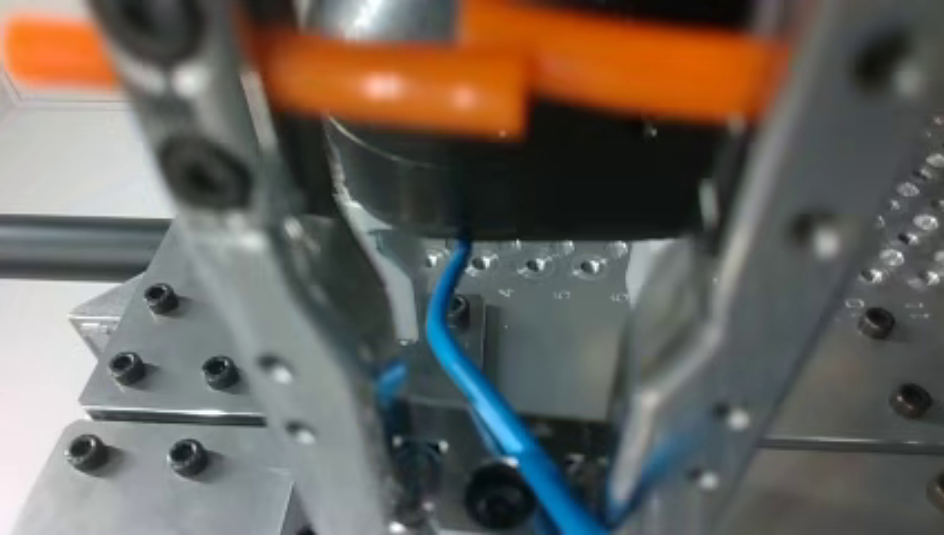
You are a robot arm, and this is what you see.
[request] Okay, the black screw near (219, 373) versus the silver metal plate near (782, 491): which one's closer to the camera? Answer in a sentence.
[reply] Of the black screw near (219, 373) and the silver metal plate near (782, 491), the one in front from the camera's view is the silver metal plate.
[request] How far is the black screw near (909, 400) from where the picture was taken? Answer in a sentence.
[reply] The distance between the lens and the black screw near (909, 400) is 20.4cm.
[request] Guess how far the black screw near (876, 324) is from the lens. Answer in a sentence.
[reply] In this image, the depth of the black screw near (876, 324) is roughly 22.3cm.
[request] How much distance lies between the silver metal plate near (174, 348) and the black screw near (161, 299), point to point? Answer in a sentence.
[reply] The actual distance between the silver metal plate near (174, 348) and the black screw near (161, 299) is close to 2.0cm.
